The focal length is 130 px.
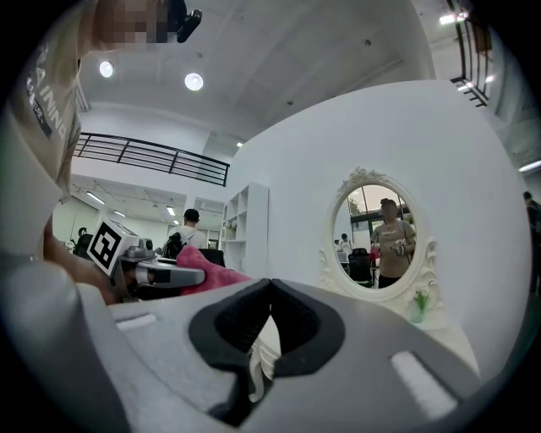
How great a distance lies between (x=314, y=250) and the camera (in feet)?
2.876

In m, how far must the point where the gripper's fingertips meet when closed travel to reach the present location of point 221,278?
0.122

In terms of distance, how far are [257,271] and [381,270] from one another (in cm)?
108.5

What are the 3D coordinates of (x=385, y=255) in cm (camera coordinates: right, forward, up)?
(61.5, 53.1, -21.6)

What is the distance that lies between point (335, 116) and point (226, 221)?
1.846 meters

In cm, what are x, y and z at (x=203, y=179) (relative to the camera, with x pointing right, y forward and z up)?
(-188.3, 321.8, 99.8)

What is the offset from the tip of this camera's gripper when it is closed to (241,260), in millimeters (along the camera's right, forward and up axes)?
(-319, 1218, -439)

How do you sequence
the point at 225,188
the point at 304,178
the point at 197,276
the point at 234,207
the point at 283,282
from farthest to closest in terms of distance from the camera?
the point at 225,188, the point at 234,207, the point at 304,178, the point at 197,276, the point at 283,282

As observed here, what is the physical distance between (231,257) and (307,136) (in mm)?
1685

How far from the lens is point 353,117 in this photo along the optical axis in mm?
728

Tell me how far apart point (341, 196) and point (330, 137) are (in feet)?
1.780

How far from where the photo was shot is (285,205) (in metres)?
1.246

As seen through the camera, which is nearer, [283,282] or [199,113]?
[283,282]

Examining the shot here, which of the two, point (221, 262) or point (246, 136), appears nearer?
point (221, 262)

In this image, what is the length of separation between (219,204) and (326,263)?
10.713ft

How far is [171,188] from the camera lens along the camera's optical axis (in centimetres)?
264.1

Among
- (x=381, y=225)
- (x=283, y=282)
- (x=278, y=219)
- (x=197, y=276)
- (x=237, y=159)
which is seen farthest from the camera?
(x=237, y=159)

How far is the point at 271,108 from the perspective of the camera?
3882 mm

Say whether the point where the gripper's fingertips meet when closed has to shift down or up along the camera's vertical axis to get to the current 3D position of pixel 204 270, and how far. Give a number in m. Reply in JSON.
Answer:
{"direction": "down", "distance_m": 0.037}

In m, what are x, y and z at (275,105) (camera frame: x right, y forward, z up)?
(0.137, 3.740, 3.976)

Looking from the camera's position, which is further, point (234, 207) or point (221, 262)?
point (234, 207)

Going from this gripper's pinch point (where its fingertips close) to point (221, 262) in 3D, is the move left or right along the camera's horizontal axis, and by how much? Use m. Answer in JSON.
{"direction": "left", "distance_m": 0.388}

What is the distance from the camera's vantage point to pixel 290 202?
1.186 metres

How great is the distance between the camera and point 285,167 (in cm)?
134.2

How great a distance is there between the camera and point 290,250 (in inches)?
42.46

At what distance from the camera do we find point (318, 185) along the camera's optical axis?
943 mm

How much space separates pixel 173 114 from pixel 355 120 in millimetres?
4804
